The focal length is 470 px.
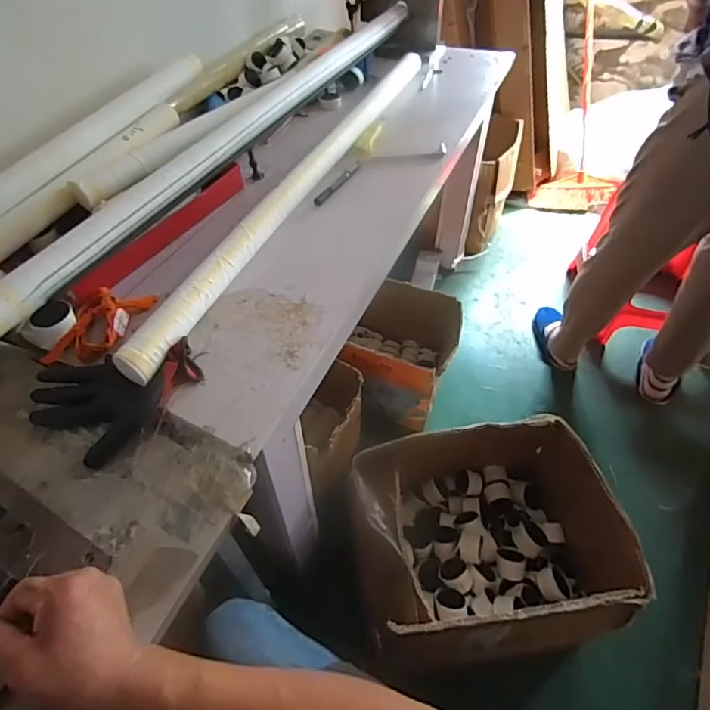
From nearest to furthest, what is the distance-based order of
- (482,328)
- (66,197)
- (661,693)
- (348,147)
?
(66,197) → (348,147) → (661,693) → (482,328)

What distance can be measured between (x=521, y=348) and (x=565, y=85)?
4.851ft

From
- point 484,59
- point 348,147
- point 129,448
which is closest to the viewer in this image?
point 129,448

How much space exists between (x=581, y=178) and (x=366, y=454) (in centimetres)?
176.1

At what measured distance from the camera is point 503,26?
1680 mm

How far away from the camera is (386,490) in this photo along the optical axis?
2.926 ft

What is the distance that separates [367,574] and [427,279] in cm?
107.3

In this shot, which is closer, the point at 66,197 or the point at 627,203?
the point at 66,197

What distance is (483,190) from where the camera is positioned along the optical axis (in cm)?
160.9

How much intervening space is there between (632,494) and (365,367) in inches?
29.14

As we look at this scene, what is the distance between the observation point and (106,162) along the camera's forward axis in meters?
0.717

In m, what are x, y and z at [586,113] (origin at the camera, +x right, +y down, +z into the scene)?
(1.020, -1.086, 2.005)

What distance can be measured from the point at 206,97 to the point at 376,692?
3.698 feet

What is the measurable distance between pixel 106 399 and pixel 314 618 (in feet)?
2.031

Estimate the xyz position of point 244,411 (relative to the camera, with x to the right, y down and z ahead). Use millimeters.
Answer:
(-130, 59, 553)

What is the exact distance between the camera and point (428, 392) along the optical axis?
1.214 metres

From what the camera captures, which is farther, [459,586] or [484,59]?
[484,59]

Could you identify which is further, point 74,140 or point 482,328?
point 482,328

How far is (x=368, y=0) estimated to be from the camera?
3.887 feet

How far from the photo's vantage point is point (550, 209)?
6.907 ft

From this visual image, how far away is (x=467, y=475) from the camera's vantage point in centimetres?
116.5

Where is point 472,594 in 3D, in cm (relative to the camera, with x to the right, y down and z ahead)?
(21.4, 43.6, 100.2)

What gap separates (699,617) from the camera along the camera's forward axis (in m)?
1.137
